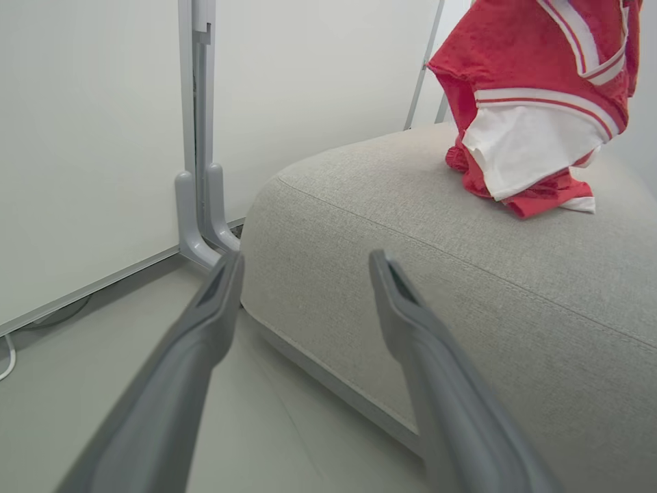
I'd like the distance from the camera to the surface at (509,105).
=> 369 millimetres.
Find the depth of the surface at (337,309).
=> 410 millimetres.
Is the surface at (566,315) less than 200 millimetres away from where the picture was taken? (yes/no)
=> No.
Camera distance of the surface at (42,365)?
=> 516 millimetres.
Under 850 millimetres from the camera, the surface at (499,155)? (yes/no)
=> Yes.
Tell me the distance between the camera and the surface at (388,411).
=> 427 millimetres.
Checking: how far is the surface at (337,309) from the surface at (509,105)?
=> 304 millimetres.
